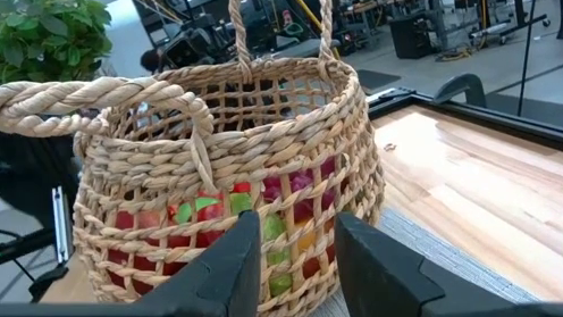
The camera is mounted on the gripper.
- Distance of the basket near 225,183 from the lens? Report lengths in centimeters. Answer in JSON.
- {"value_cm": 20.6}
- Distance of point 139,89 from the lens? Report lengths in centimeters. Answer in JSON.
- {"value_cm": 19.4}
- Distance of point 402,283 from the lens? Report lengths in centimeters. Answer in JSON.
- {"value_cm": 6.5}
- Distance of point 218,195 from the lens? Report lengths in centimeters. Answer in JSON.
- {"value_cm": 21.3}
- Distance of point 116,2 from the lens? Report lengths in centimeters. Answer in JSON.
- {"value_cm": 436.7}
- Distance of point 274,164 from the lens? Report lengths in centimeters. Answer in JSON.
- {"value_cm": 21.4}
